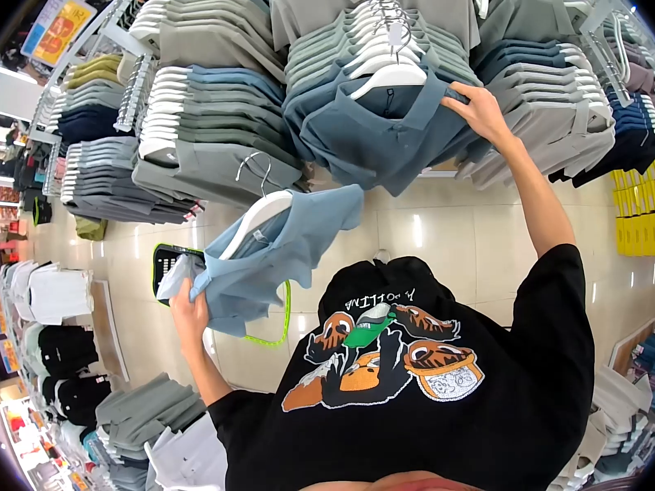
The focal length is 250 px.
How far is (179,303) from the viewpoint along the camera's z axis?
36.8cm

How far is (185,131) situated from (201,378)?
1.669ft

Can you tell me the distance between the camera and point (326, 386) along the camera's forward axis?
0.892ft

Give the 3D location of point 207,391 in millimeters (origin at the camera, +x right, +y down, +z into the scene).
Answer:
(-227, 276, 380)

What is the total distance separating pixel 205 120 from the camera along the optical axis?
465 mm

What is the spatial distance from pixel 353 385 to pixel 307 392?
0.09 meters

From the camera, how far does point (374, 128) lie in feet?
1.49

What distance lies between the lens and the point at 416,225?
140.3 cm

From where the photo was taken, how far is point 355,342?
1.145 ft

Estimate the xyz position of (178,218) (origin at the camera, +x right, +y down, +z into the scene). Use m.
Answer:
(-0.755, -0.139, 1.120)

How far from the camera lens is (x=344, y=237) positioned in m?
1.56

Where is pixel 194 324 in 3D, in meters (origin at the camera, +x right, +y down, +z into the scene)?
(-0.232, 0.138, 0.383)

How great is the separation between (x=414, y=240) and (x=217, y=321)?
1187 millimetres

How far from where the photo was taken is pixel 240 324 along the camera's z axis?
59.0 centimetres

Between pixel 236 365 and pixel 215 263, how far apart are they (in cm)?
150.7

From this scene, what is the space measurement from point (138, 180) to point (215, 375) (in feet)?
1.88

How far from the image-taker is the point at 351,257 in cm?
145.1
